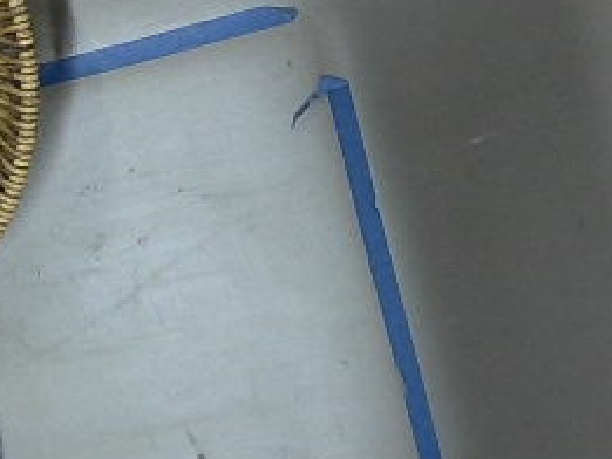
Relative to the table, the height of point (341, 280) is 0.0 inches.
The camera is 18.0 inches above the table.
